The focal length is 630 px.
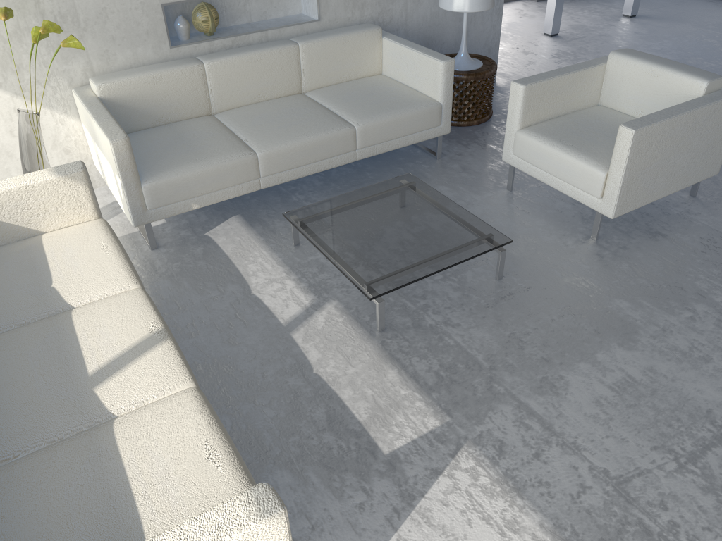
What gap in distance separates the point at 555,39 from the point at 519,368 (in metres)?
4.31

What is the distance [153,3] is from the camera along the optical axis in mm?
3264

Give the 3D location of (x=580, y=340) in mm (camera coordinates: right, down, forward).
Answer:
(862, 275, 2454)

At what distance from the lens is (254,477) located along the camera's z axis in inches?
78.0

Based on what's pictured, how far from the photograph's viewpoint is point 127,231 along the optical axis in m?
3.20

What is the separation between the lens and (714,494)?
6.21 ft

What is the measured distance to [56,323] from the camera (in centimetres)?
204

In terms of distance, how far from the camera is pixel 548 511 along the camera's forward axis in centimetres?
186

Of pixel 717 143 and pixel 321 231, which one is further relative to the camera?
pixel 717 143

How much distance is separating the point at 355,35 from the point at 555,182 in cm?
152

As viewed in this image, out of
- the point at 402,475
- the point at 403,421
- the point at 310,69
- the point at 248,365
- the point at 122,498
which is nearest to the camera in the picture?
the point at 122,498

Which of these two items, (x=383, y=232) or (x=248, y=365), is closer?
(x=248, y=365)

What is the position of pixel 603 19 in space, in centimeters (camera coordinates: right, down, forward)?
(239, -248, 616)

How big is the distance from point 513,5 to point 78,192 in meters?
5.63

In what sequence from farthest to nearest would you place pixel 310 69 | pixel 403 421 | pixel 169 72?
pixel 310 69, pixel 169 72, pixel 403 421

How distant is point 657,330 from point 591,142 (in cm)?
101

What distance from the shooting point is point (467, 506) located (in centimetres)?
188

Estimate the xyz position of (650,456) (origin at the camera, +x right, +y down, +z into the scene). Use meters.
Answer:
(0.93, 0.60, 2.01)

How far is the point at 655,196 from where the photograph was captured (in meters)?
2.97

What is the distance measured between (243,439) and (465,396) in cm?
79

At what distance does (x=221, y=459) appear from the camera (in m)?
1.58

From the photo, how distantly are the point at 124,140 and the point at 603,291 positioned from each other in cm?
217

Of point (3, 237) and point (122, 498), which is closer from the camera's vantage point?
point (122, 498)
